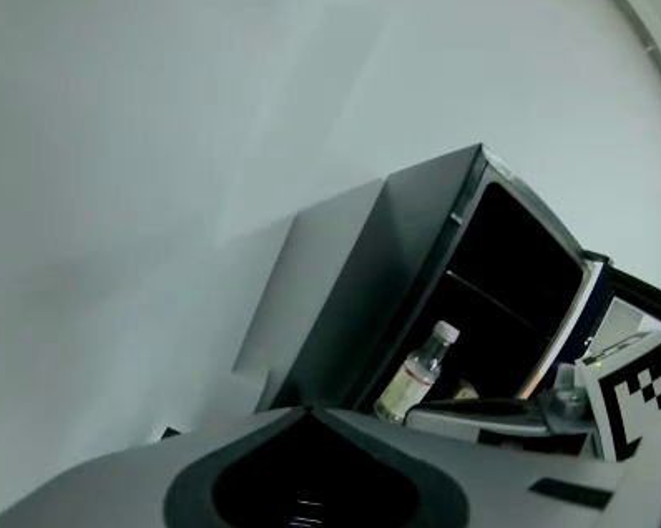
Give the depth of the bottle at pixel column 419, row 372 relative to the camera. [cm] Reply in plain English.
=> I'd estimate 39.0 centimetres.
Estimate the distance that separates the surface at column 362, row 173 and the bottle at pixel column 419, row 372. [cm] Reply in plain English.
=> I'd say 47.9 centimetres.
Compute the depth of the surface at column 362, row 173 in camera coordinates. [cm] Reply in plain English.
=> That's 62.9 centimetres.
